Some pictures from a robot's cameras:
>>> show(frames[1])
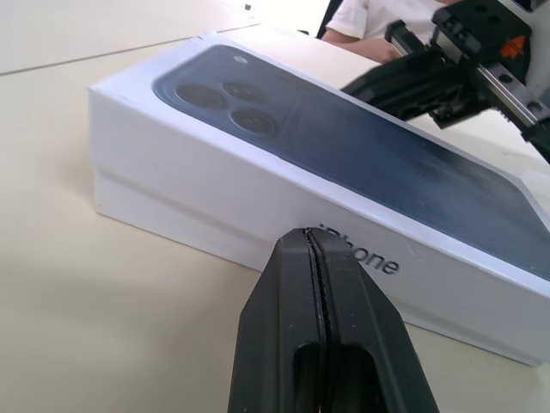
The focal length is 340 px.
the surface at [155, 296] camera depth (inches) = 4.1
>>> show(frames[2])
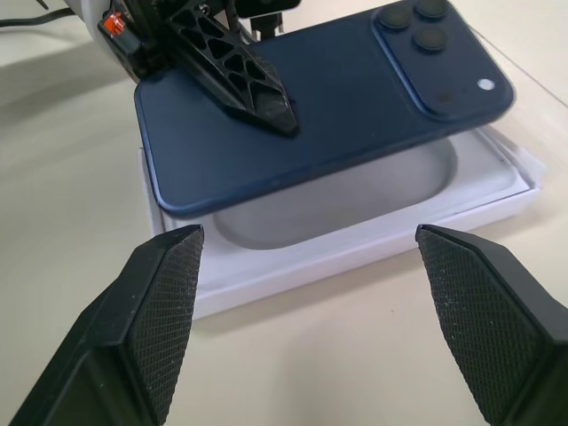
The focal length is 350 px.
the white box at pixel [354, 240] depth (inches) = 6.7
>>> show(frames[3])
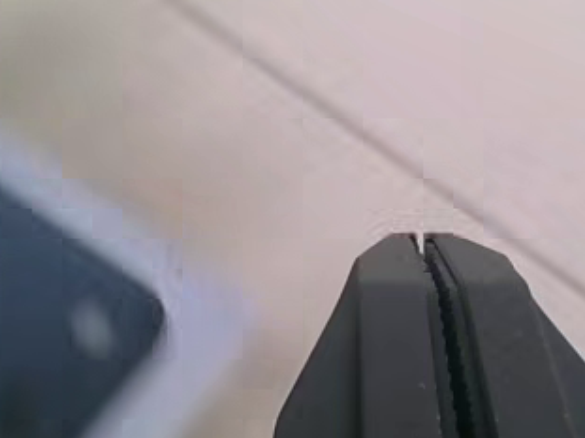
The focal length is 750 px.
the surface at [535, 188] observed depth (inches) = 10.0
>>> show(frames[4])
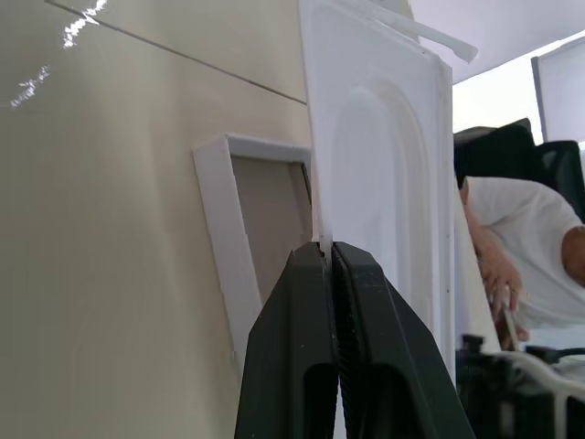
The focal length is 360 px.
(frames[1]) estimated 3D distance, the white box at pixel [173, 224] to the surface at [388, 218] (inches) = 2.8
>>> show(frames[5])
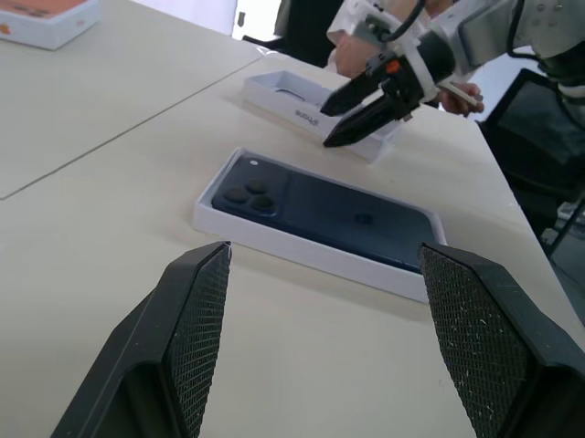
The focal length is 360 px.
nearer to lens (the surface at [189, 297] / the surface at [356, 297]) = surface at [189, 297]
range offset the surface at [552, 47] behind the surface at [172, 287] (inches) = 8.4
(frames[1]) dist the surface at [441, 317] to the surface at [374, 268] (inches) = 1.5
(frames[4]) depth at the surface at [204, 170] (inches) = 6.8
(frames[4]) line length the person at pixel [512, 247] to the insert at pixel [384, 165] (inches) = 35.8
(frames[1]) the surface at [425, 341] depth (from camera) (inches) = 4.7
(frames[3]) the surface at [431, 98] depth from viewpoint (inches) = 10.7
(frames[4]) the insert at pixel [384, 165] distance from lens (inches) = 6.0
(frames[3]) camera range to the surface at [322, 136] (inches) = 9.8
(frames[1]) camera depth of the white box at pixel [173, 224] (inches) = 4.6
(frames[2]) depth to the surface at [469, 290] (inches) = 2.9
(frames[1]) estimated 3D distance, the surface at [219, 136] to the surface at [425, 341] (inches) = 3.9
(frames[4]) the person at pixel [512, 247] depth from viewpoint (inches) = 35.3
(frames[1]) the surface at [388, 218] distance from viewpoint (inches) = 3.8
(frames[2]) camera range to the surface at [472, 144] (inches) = 7.6
